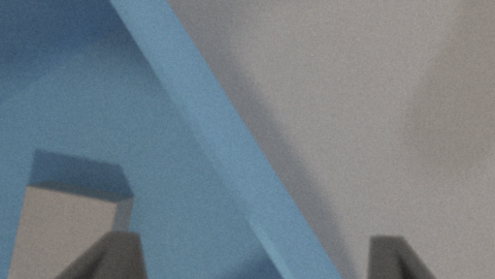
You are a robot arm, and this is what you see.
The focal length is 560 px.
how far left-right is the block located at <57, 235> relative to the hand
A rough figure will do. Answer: That's 8 centimetres to the left.
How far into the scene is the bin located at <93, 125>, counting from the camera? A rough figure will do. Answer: I'd estimate 21 centimetres.
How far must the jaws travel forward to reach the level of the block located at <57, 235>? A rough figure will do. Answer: 7 centimetres from the fingertips.
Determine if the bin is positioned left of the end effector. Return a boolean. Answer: true
